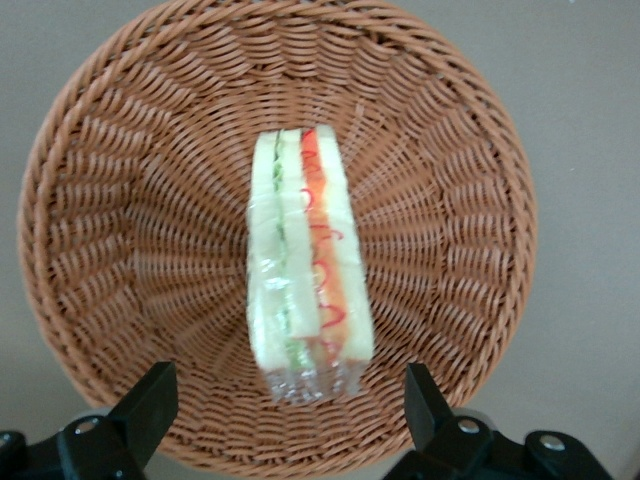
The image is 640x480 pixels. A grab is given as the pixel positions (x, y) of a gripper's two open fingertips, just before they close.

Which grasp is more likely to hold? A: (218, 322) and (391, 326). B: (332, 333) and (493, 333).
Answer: A

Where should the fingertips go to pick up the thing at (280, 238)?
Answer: [[209, 297], [402, 301]]

